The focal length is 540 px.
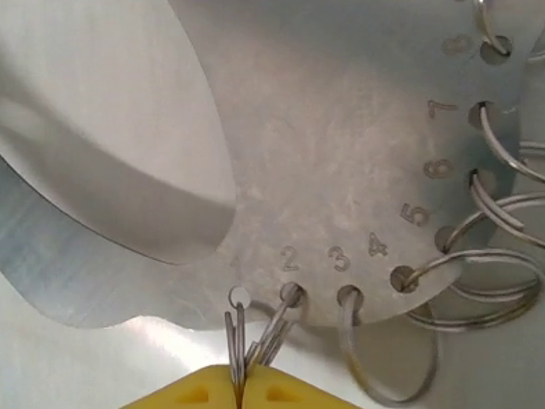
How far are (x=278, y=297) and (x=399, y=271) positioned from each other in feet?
0.076

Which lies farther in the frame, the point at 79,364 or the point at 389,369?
the point at 79,364

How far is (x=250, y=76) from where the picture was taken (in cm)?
9.7

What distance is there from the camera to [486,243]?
0.089 meters

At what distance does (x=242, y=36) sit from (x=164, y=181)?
0.121 feet

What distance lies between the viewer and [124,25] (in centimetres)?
11.5

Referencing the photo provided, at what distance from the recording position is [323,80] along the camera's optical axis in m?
0.092

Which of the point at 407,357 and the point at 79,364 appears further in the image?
the point at 79,364

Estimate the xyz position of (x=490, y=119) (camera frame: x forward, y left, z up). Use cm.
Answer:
(8.4, -3.3, 1.3)

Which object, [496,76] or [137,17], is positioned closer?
[496,76]

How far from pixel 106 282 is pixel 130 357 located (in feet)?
0.063

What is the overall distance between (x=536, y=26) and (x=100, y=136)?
0.088 metres

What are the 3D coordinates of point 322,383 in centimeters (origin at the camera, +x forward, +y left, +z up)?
(10.9, -1.0, -3.5)

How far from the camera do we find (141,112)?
0.116 metres

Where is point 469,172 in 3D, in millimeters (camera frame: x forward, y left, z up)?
(86, -30, 5)

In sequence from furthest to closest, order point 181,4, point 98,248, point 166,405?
point 98,248, point 181,4, point 166,405

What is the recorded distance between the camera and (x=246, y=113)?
9.8 centimetres

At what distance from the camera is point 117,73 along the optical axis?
0.117 metres

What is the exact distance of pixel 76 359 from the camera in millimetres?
133

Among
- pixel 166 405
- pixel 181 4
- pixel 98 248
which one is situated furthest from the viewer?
pixel 98 248

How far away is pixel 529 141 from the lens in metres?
0.088
